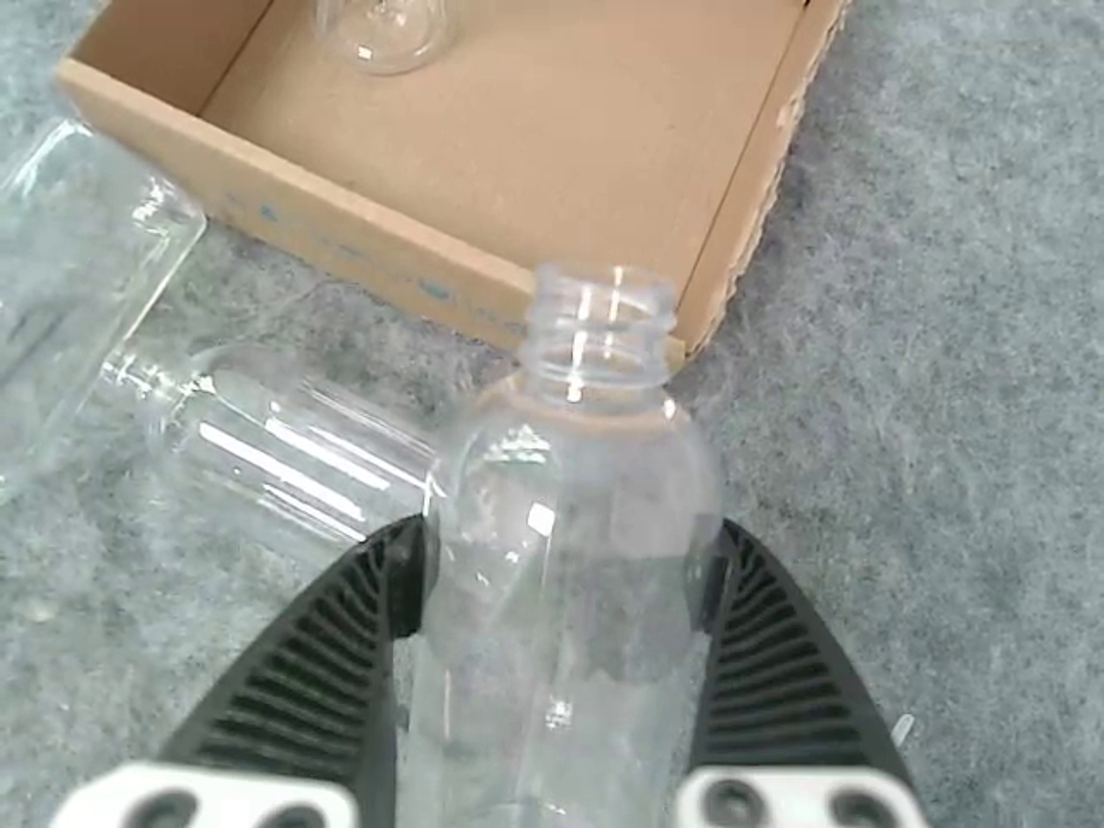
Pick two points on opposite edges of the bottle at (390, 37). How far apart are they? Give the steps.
Real size ≈ 4.4 cm
Edges: (321, 37), (449, 37)
Size in pixels = 449 - 321 = 128 px
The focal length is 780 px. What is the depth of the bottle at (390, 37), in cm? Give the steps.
Distance = focal length × real size / size in pixels = 780 × 4.4 / 128 = 26.8 cm
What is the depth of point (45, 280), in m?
0.22
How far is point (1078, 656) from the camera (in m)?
0.23
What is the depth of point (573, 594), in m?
0.14
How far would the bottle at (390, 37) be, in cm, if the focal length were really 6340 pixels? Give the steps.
Distance = focal length × real size / size in pixels = 6340 × 4.4 / 128 = 217.9 cm
